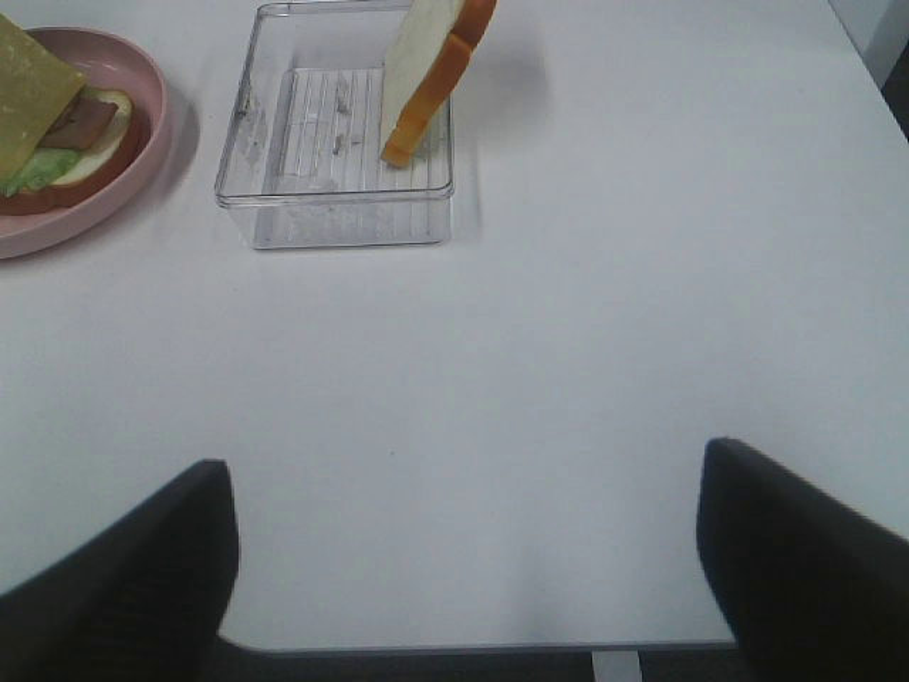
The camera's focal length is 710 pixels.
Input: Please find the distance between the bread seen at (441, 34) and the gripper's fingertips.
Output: about 0.340m
